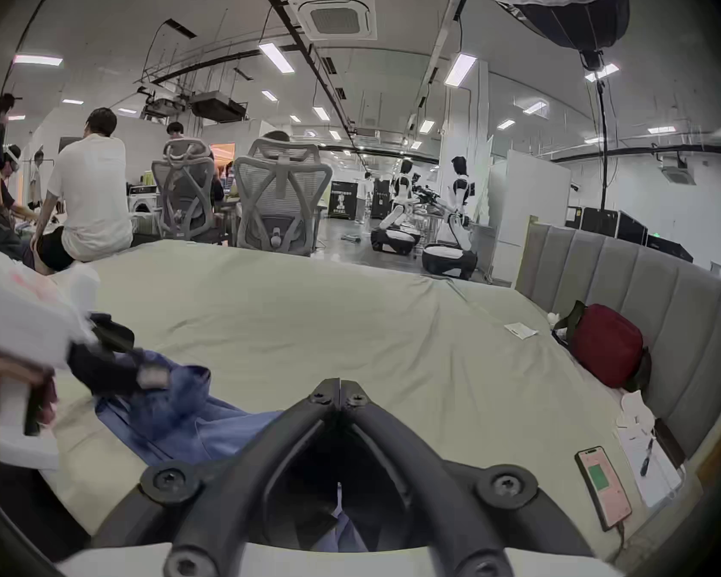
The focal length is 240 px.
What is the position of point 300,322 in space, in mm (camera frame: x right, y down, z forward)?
(-138, 81, 554)

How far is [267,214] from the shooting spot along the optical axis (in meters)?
1.209

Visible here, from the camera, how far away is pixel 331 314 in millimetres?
620

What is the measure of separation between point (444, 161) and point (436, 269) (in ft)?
12.039

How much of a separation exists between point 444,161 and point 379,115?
3235mm

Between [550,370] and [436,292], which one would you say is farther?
[436,292]

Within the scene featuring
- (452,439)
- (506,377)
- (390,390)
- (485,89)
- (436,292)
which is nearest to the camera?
(452,439)

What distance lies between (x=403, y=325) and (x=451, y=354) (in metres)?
0.149

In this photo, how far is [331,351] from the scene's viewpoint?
469mm

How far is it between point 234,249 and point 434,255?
7.827 ft

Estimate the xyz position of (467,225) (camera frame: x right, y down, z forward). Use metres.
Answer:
(1.409, -0.797, 2.932)

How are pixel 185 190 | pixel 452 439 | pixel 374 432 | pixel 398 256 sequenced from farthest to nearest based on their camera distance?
pixel 398 256 → pixel 185 190 → pixel 452 439 → pixel 374 432

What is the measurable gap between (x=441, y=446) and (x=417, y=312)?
1.475ft

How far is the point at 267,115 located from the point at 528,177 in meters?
7.249

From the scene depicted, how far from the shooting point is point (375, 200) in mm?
6783

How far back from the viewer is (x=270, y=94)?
17.938ft

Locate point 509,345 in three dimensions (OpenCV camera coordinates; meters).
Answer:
(0.393, 0.153, 0.561)

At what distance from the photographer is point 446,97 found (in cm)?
464.7

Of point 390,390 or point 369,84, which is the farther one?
point 369,84

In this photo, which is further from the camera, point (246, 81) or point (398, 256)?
point (246, 81)

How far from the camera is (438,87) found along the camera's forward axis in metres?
4.844

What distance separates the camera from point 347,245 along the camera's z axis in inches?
162.77

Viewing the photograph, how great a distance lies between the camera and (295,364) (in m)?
0.412
